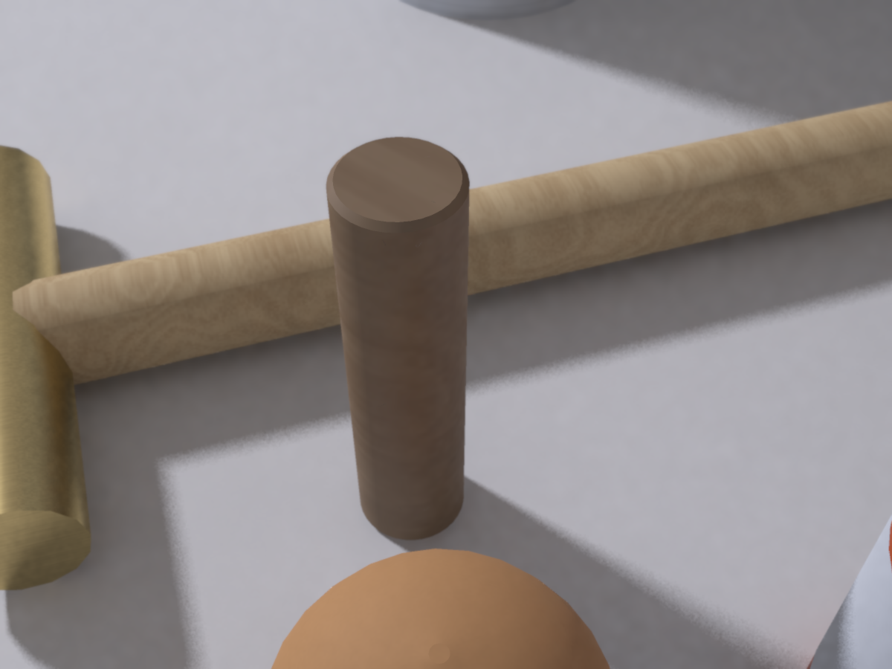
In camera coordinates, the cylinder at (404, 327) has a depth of 17.8 cm.
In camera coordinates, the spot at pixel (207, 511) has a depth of 23.3 cm.
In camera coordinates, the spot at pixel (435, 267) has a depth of 17.0 cm.
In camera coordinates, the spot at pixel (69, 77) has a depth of 33.4 cm.
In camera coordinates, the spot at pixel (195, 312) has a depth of 24.3 cm.
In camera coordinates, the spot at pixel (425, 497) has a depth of 21.6 cm.
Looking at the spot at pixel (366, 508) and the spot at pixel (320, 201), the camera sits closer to the spot at pixel (366, 508).
